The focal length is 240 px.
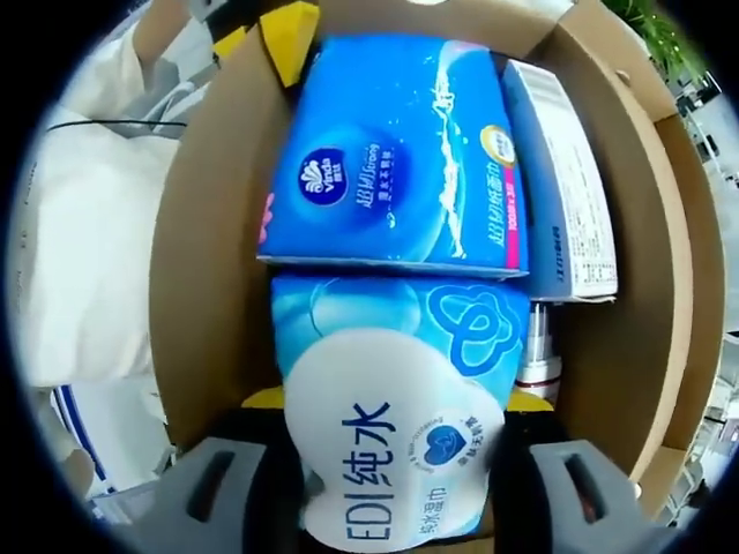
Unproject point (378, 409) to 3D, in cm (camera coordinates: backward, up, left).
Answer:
(-6.5, -3.8, 0.3)

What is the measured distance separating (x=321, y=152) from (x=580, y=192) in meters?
0.094

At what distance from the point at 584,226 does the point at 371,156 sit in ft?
0.256

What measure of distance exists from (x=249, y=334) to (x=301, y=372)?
0.035 m

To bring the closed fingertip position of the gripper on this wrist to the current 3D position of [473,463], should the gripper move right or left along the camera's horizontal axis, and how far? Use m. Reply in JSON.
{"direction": "right", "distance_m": 0.019}

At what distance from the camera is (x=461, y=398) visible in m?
0.068

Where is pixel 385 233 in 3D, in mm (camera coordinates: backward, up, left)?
(-69, 14, 1)

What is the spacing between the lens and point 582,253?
2.49 inches

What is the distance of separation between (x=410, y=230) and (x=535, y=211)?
0.175 feet

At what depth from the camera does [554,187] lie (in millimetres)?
68

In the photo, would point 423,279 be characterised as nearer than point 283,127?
Yes

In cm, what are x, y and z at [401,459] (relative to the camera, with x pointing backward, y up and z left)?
(-6.3, -5.8, -0.4)

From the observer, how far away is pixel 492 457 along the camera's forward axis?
0.215 ft

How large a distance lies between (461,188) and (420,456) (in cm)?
8.7

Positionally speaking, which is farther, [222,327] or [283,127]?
[283,127]

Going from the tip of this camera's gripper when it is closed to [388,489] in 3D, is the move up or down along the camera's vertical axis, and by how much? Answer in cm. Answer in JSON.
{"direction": "down", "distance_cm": 1.8}

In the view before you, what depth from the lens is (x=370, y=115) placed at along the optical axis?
0.072m

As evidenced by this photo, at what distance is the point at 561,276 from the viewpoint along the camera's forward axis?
6.8 cm

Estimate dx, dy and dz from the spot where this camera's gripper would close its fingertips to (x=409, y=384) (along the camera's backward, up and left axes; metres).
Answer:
(0.061, 0.025, 0.005)

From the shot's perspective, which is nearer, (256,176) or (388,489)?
(388,489)

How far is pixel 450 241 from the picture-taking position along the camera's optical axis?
7.0 centimetres

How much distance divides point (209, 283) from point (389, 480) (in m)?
0.090

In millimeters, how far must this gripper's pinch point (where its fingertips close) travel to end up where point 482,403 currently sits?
64

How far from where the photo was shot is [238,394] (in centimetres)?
7.5

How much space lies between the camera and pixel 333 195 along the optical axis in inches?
2.75
